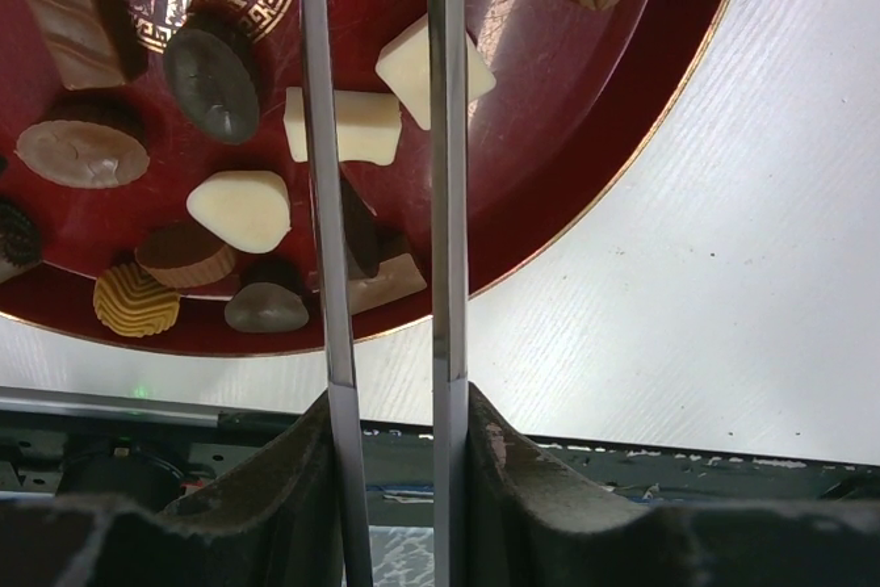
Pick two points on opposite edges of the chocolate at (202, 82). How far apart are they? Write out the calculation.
True size ≈ 2.6 cm
Opposite edges: (171, 92), (257, 67)
Apparent size = √((257 - 171)² + (92 - 67)²) = 90 px
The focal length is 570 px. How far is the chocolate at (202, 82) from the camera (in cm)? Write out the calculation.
Distance from the camera = focal length × true size / apparent size = 570 × 2.6 / 90 = 16.5 cm
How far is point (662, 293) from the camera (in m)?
0.272
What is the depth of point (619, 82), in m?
0.185
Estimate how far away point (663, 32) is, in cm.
16.9
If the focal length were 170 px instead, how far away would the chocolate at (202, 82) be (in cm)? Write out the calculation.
Distance from the camera = focal length × true size / apparent size = 170 × 2.6 / 90 = 4.9 cm
